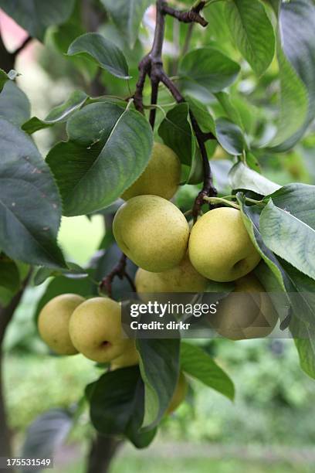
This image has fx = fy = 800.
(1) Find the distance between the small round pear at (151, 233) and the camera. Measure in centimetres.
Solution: 64.4
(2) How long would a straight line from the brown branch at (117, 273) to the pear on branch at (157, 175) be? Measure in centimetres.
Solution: 13.9
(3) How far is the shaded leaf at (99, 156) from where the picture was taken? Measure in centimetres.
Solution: 65.4
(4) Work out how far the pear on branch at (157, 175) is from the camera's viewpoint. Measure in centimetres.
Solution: 69.2
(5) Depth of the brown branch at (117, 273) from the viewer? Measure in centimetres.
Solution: 78.9
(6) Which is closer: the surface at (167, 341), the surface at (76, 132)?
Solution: surface at (76, 132)
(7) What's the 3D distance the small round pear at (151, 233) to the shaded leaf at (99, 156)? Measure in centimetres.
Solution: 7.6
